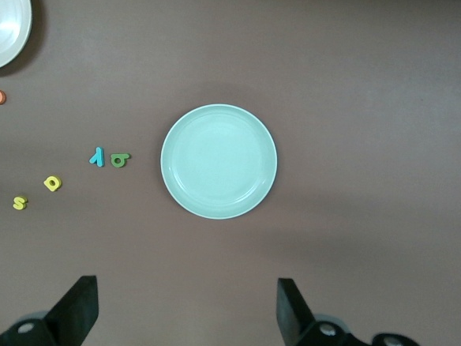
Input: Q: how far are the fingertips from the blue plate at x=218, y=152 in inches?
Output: 15.3 inches.
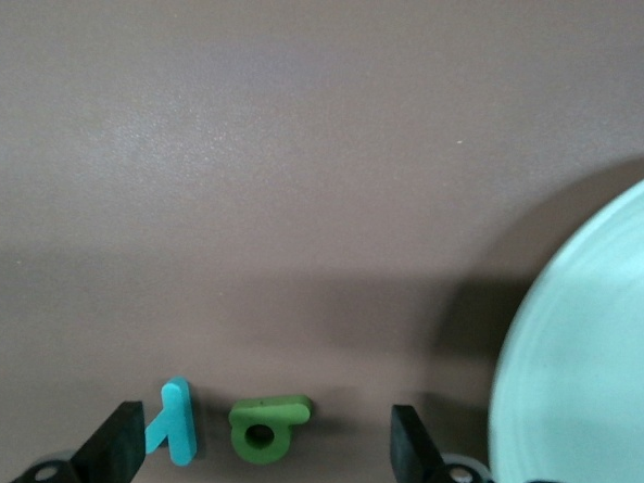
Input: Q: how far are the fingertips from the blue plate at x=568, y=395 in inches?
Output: 4.5 inches.
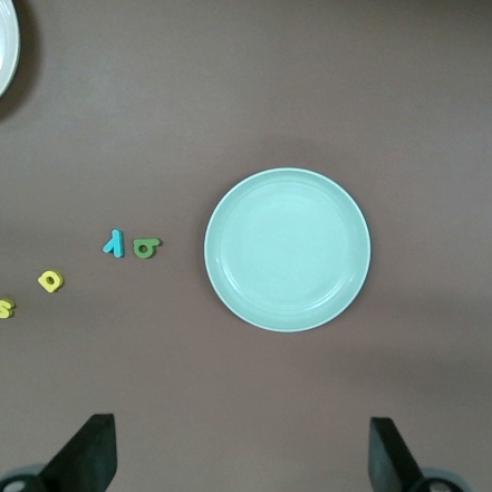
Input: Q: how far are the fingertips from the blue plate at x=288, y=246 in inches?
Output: 15.1 inches.
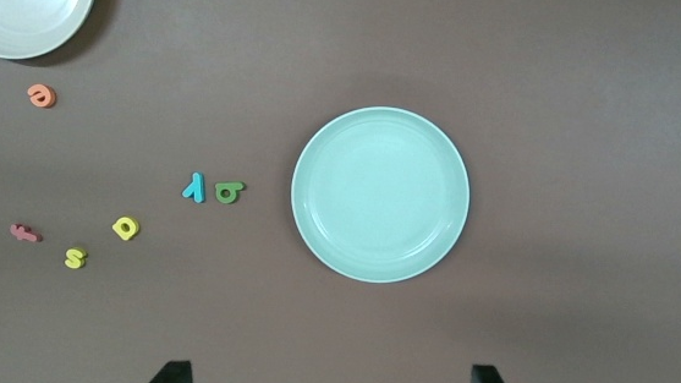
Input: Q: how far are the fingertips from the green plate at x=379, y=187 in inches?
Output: 15.5 inches.
